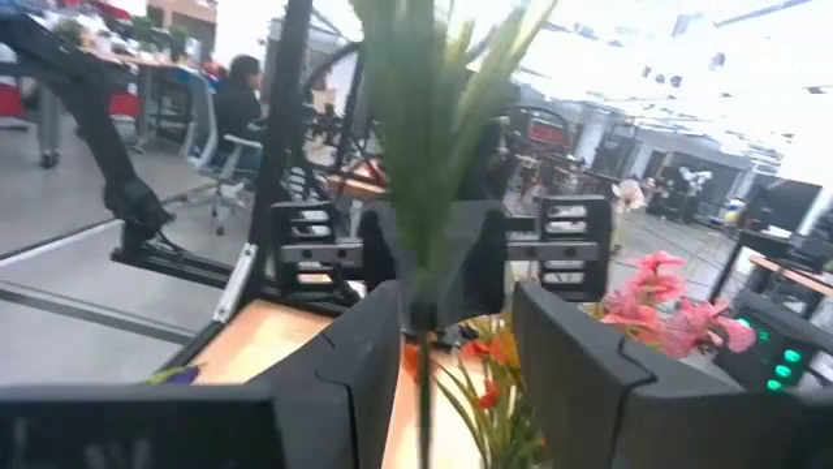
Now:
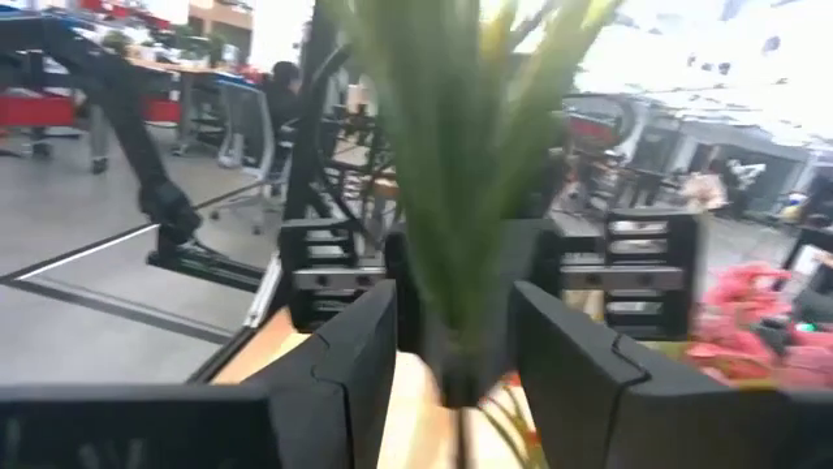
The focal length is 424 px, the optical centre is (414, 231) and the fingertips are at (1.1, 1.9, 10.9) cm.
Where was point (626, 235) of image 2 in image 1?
[558, 217]
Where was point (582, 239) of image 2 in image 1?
[524, 220]
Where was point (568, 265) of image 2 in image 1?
[513, 241]
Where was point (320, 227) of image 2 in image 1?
[305, 208]
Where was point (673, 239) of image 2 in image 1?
[591, 219]
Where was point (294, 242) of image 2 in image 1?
[280, 222]
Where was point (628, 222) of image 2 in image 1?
[559, 206]
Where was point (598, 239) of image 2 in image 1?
[536, 220]
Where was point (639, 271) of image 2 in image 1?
[565, 245]
